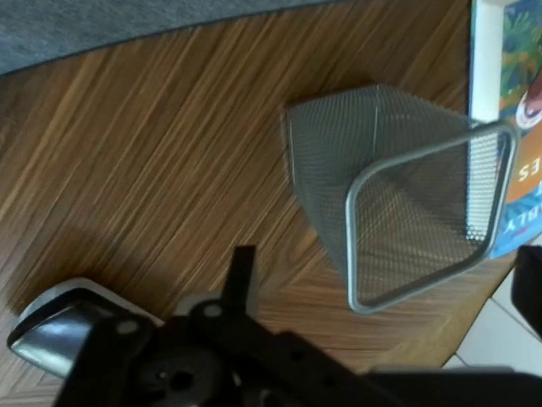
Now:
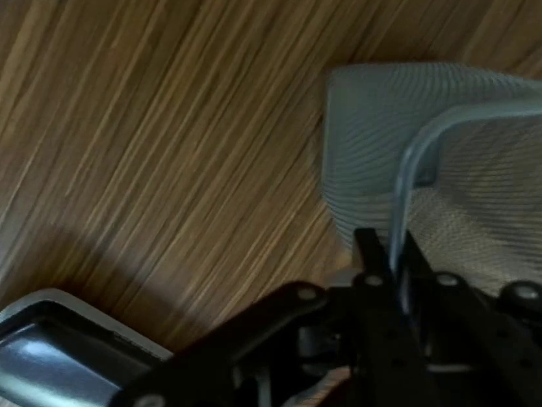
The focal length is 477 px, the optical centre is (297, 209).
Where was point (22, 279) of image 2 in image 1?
[52, 271]
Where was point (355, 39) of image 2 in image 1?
[318, 85]
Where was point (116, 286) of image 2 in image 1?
[126, 273]
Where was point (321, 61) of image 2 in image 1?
[292, 100]
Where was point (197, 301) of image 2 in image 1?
[190, 281]
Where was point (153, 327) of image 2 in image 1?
[152, 305]
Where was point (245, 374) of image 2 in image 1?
on the gripper
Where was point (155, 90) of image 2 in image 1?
[169, 123]
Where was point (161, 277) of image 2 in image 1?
[162, 264]
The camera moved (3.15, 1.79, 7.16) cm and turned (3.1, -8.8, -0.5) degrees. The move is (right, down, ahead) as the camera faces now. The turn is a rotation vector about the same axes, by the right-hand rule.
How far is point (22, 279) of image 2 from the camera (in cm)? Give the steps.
In image 1: (52, 271)
Lens distortion: small
With the camera's turn undone = (52, 271) rotated by (-3.1, 8.8, 0.5) degrees = (136, 291)
Parallax in x = 136 - 22 = 114 px
Pixels from centre = 136 - 297 = -161 px
Depth = (focal length * move right - pixels from centre * move ahead) / parallax = (477 * 3.15 - (-161) * 7.16) / 114 = (1502.55 - (-1152.76)) / 114 = 2655.31 / 114 = 23.3 cm
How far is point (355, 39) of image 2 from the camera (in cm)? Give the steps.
In image 1: (318, 85)
Lens distortion: small
With the camera's turn undone = (318, 85) rotated by (-3.1, 8.8, 0.5) degrees = (393, 111)
Parallax in y = 111 - 39 = 72 px
Pixels from centre = 111 - 209 = -98 px
Depth = (focal length * move down - pixels from centre * move ahead) / parallax = (477 * 1.79 - (-98) * 7.16) / 72 = (853.83 - (-701.68)) / 72 = 1555.51 / 72 = 21.6 cm
